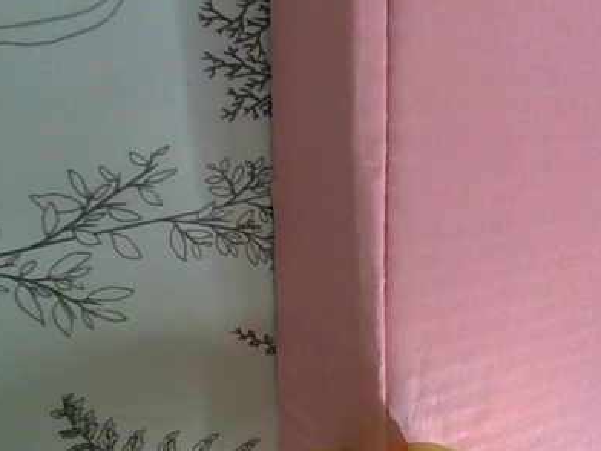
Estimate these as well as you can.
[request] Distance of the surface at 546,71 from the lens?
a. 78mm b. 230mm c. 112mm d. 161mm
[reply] c. 112mm
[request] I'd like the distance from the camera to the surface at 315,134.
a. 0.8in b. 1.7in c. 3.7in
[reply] c. 3.7in
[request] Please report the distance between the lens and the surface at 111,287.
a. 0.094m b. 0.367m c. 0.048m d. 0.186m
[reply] a. 0.094m
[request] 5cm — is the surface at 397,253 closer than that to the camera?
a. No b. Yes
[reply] a. No
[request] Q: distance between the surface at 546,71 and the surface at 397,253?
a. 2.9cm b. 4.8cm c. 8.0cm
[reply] b. 4.8cm
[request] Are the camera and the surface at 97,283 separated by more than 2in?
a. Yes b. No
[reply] a. Yes
